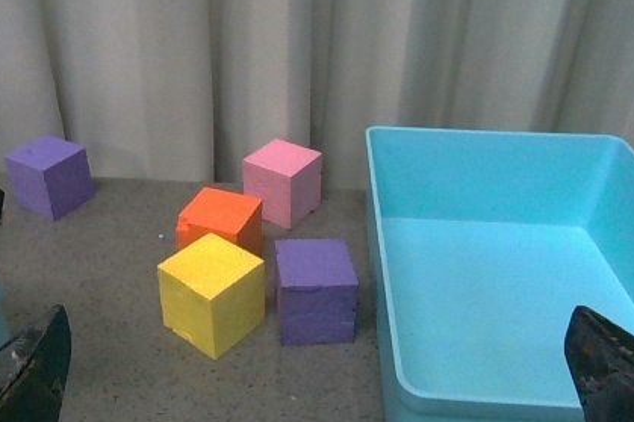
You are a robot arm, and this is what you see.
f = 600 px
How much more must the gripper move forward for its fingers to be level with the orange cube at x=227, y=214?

The orange cube at x=227, y=214 is 365 mm ahead.

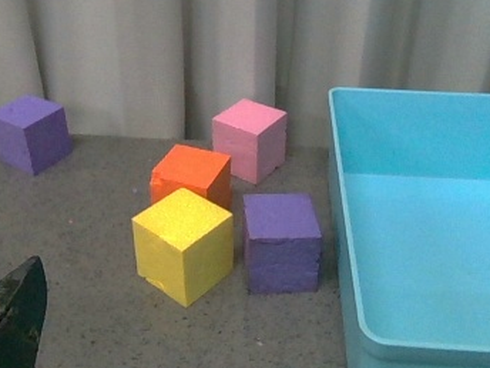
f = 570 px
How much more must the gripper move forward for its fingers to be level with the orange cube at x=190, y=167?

The orange cube at x=190, y=167 is 369 mm ahead.

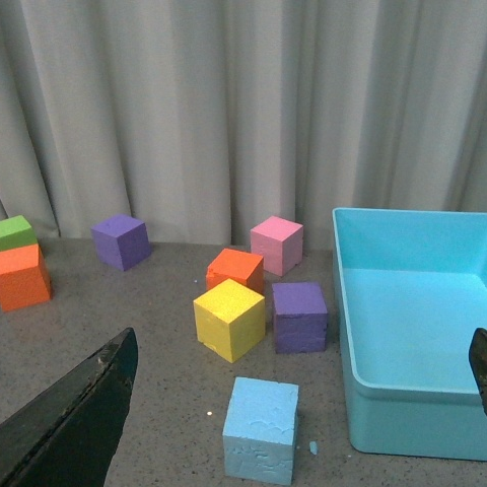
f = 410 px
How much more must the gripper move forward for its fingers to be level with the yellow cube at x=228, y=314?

The yellow cube at x=228, y=314 is 275 mm ahead.

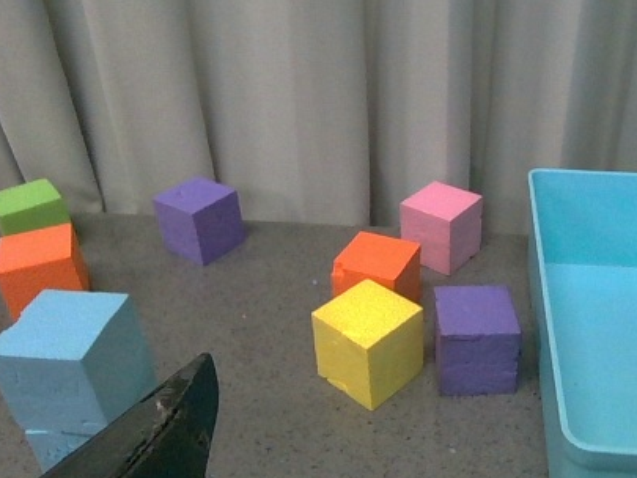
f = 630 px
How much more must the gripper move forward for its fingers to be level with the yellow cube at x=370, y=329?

The yellow cube at x=370, y=329 is 276 mm ahead.

